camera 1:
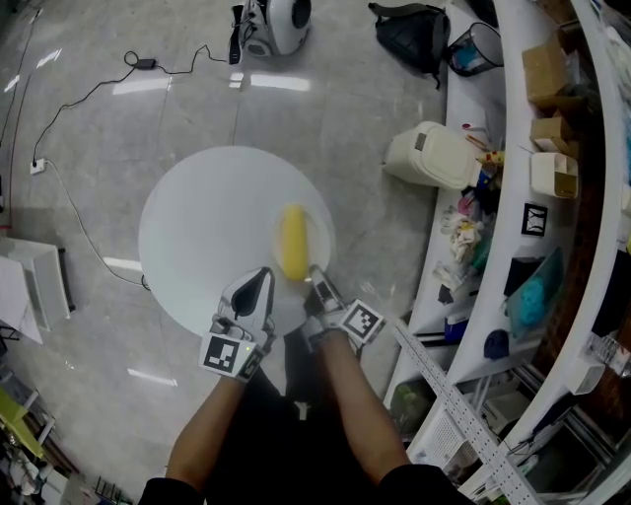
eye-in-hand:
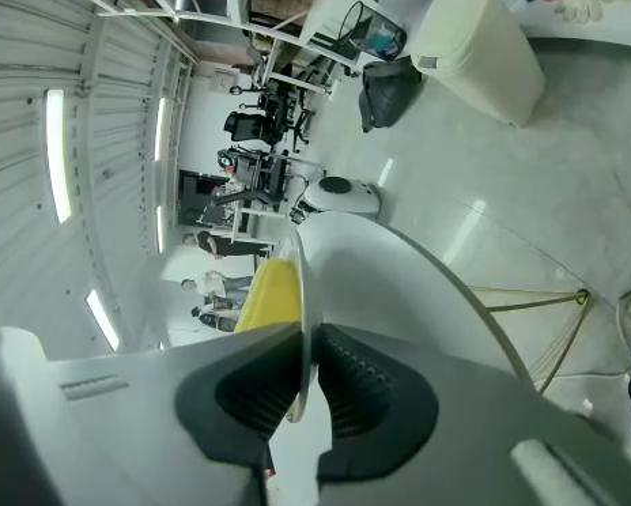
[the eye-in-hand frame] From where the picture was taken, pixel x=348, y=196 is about 0.980m away.
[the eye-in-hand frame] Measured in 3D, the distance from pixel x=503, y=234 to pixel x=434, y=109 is 0.694m.
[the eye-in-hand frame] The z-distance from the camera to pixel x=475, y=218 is 0.650m.
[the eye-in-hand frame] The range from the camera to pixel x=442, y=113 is 0.747m.
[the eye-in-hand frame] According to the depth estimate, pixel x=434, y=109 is 0.782m from the camera.
